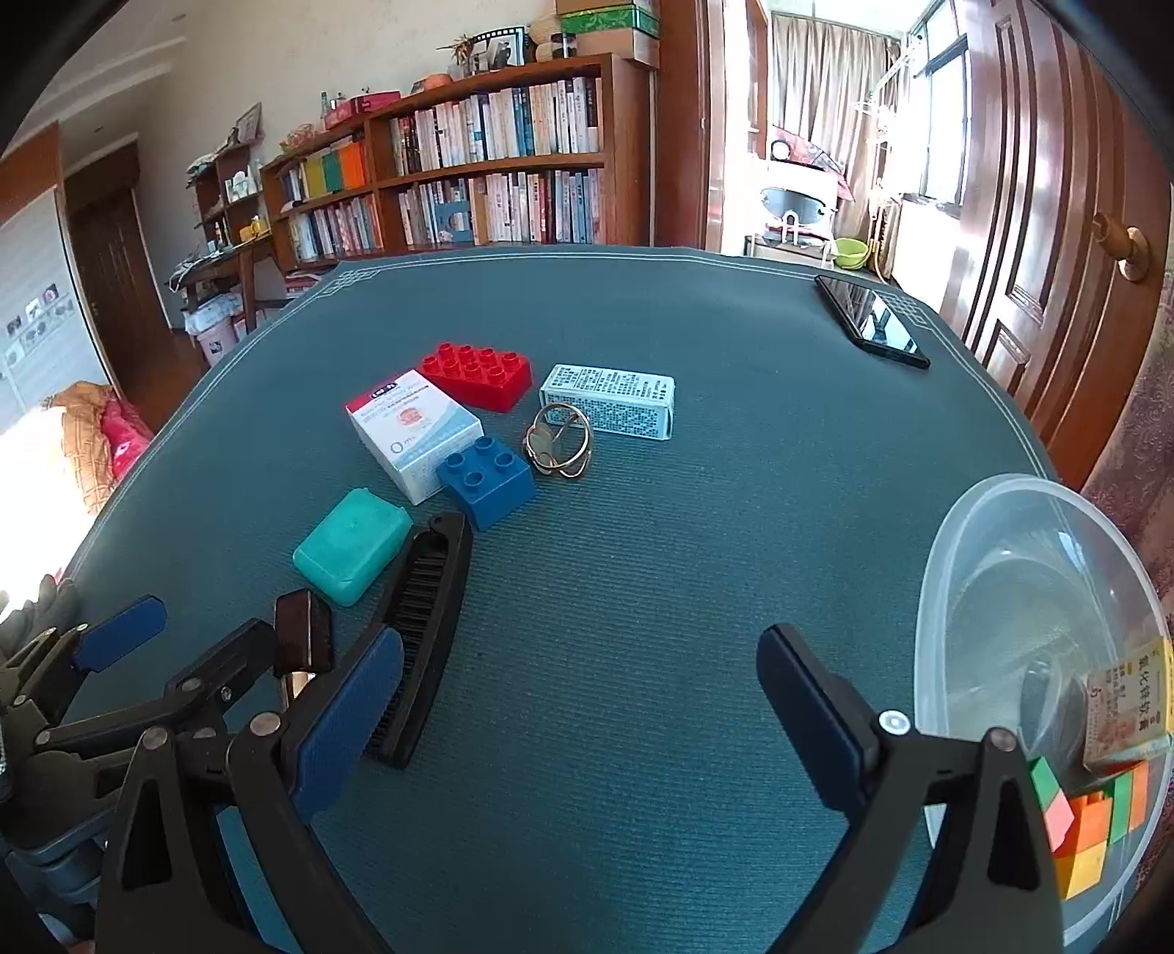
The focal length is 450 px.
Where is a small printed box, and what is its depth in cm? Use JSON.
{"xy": [610, 401], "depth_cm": 21.4}
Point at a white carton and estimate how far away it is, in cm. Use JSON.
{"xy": [415, 441], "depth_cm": 19.6}
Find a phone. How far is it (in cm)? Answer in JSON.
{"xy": [870, 320], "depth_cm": 31.5}
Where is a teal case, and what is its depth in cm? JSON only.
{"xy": [353, 544], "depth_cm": 17.0}
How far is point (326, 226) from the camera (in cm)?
132.7
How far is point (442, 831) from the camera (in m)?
0.110
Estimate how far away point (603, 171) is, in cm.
86.1
